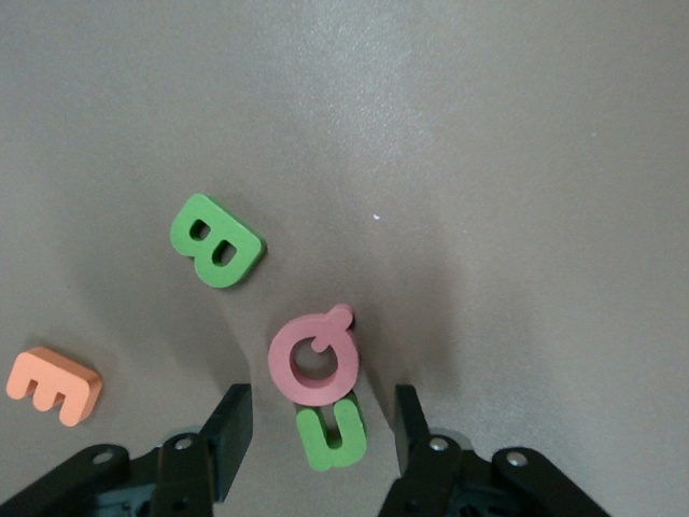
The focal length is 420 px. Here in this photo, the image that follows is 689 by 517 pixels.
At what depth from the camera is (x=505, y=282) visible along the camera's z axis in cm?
14.8

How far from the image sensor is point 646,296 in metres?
0.14

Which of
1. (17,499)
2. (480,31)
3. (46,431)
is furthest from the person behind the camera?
(46,431)

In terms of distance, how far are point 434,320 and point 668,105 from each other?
10.6cm

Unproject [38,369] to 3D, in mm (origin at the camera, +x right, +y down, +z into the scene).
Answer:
(-119, 41, 159)

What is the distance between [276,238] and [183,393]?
2.82 inches

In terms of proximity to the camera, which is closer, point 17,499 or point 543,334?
point 17,499

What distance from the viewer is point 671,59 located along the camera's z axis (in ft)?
0.45

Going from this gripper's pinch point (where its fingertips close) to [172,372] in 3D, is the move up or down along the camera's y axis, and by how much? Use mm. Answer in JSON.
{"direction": "up", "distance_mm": 20}

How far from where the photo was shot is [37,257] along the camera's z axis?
0.528ft

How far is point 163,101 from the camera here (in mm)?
151

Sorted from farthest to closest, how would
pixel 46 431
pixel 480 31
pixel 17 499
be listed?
1. pixel 46 431
2. pixel 480 31
3. pixel 17 499

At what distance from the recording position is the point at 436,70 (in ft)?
0.47

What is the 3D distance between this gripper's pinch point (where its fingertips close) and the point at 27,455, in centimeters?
12.3

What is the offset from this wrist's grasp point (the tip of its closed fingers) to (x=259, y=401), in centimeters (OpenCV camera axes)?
(-2.3, -0.9, -0.4)

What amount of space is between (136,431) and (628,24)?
231 mm

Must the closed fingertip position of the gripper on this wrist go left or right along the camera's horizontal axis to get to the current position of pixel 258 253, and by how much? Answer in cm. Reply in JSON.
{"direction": "left", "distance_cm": 2.1}

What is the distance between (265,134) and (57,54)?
8.3cm

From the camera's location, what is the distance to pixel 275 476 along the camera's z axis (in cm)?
16.3

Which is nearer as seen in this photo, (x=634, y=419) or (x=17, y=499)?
(x=17, y=499)

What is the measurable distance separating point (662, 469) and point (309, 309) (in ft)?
0.46

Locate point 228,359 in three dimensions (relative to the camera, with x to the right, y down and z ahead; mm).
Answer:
(-46, 37, 159)

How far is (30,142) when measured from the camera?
0.16 m

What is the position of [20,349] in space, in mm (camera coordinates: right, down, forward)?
(-131, 35, 166)

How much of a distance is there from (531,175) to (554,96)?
0.089 feet

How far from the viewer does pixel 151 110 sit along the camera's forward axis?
0.497 ft

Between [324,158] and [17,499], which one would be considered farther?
[324,158]
